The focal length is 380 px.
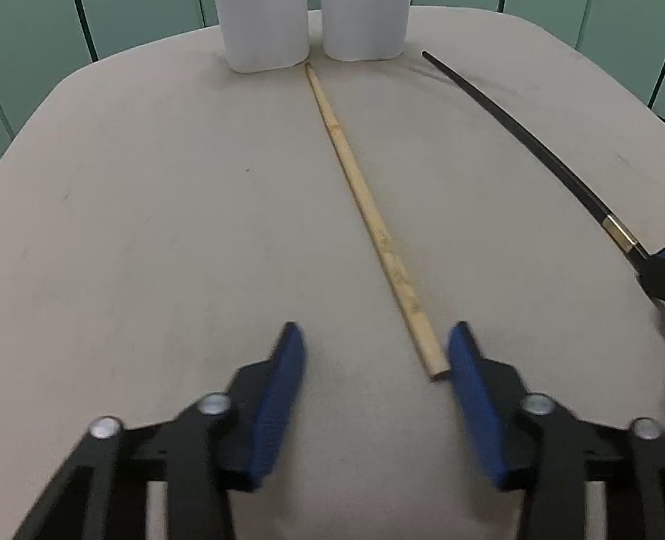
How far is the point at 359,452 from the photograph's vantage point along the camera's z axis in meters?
0.107

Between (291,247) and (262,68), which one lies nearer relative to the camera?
(291,247)

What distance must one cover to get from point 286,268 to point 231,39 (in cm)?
20.1

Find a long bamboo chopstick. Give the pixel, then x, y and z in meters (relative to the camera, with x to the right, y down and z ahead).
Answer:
(368, 219), at (0.015, -0.021, 0.157)

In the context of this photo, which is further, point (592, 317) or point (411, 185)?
point (411, 185)

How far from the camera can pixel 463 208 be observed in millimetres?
162

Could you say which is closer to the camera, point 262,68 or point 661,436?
point 661,436

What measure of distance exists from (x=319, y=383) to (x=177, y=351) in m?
0.054

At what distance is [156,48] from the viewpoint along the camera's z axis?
335 mm

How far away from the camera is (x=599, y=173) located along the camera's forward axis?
0.171 metres

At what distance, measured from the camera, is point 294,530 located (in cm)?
9.3

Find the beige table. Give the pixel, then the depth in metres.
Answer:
[126,206], 0.182 metres

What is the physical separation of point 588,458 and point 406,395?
0.064 meters

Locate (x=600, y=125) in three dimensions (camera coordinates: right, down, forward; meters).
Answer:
(0.181, -0.097, 0.200)

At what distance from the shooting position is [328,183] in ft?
0.584

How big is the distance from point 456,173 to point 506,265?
0.058 m

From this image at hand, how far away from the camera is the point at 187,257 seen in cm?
15.8

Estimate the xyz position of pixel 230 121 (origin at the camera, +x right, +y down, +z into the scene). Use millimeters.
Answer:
(-65, -91, 220)

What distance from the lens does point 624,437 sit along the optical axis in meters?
0.061
